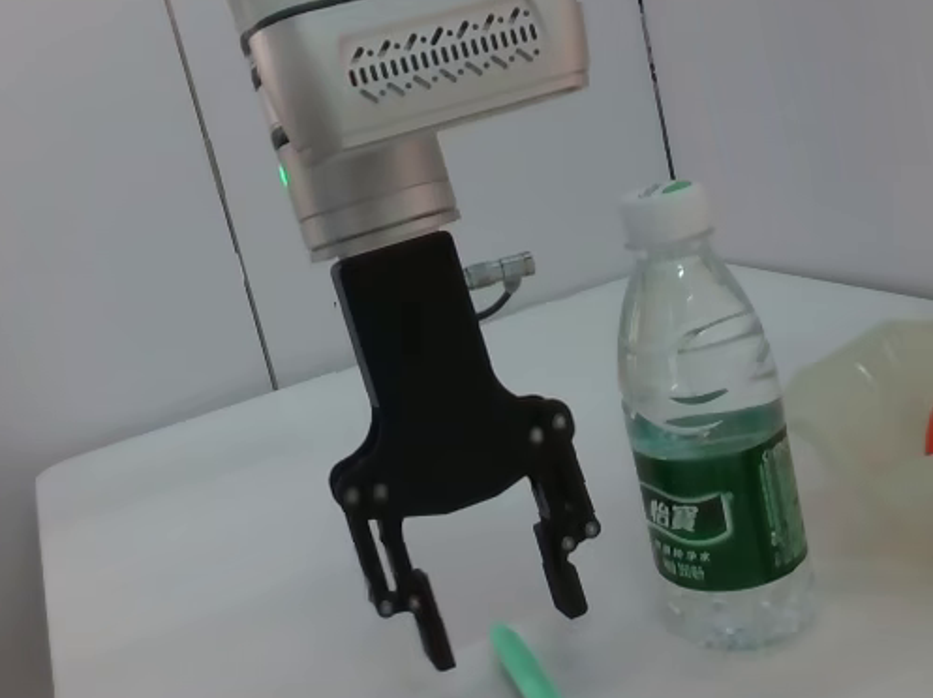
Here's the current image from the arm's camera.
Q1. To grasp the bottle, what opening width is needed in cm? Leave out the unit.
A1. 6

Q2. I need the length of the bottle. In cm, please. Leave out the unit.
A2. 18

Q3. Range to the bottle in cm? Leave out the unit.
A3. 42

